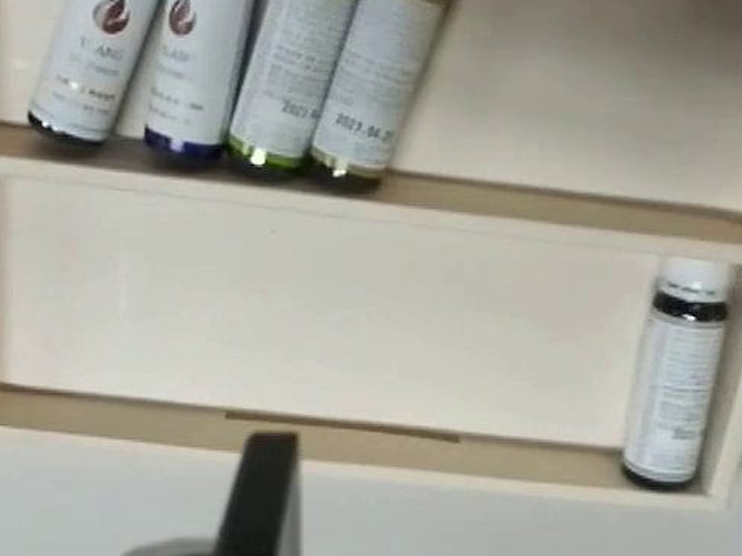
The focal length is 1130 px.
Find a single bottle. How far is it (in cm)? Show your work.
Location: (678, 386)
Endpoints: (656, 488), (696, 261)
Size in the image = √((696 - 656)² + (488 - 261)²) = 230 px
True size ≈ 7.7 cm
Distance = focal length × true size / size in the image = 1130 × 7.7 / 230 = 37.8 cm
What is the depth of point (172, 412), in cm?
38.5
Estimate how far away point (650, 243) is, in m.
0.349
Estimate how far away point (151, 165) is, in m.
0.336
